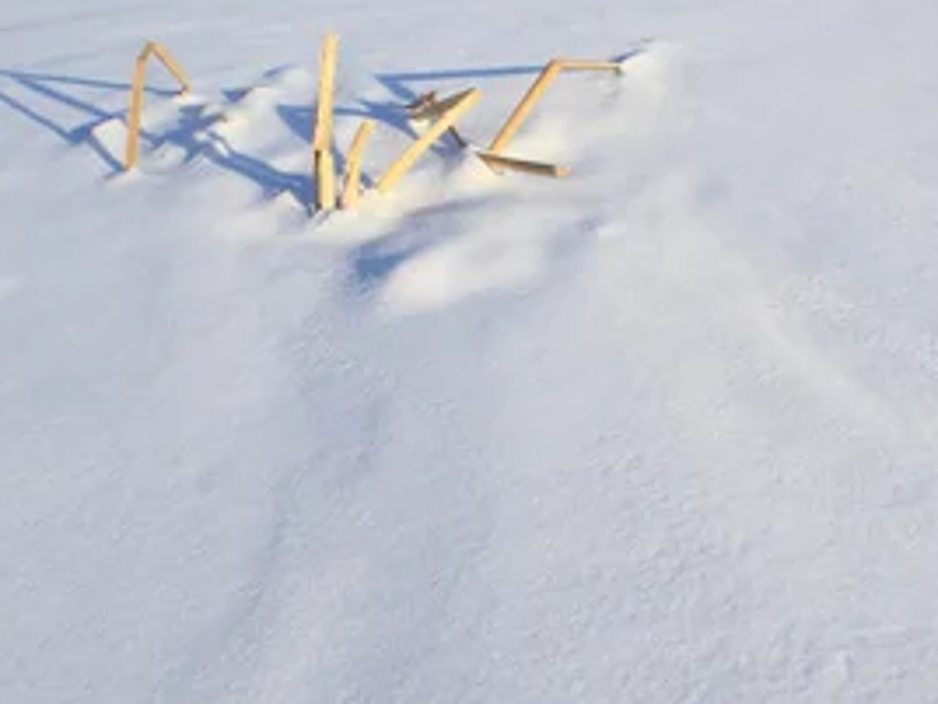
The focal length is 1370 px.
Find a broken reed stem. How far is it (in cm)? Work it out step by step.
Position in the image: (323, 127)
Edge pixels: (323, 211), (334, 33)
Size in the image = √((334 − 323)² + (211 − 33)²) = 178 px
Physical size ≈ 18.0 cm
Distance from the camera = focal length × physical size / size in the image = 1370 × 18.0 / 178 = 138.5 cm
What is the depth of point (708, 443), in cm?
108.9
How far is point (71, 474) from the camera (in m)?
1.089
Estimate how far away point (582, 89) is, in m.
1.605
